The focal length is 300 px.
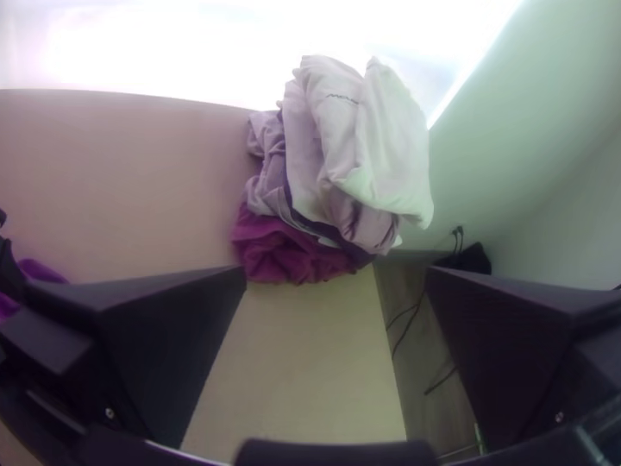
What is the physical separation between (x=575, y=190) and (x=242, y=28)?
62.06 inches

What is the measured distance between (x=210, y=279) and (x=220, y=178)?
0.408 metres

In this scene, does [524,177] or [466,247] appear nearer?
[524,177]

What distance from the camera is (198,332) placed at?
7.8 centimetres

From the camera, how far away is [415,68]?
62.3cm

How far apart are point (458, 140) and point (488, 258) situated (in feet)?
3.491

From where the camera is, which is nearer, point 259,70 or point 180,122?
point 180,122

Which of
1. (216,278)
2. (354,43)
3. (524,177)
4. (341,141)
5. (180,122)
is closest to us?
(216,278)

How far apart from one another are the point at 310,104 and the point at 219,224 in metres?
0.215

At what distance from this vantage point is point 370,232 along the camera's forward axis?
1.150 feet

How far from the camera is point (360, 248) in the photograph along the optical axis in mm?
413

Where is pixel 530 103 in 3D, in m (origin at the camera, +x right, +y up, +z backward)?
(0.703, 0.401, -0.690)

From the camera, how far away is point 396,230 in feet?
1.293

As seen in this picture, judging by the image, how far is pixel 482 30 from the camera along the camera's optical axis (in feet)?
1.689

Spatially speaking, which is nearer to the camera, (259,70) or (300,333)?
(300,333)

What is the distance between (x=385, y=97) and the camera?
395 millimetres

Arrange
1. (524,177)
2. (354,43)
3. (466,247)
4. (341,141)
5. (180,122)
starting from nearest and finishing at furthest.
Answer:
(341,141) < (180,122) < (354,43) < (524,177) < (466,247)

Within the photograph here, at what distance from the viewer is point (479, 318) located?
0.229 ft

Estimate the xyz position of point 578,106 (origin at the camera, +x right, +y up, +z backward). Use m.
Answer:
(0.986, 0.436, -0.679)

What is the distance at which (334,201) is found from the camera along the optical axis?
1.121 ft

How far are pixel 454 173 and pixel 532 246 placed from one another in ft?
2.624

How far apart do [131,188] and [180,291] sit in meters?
0.417

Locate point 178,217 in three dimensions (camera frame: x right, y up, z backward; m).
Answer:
(-0.192, 0.019, -0.403)
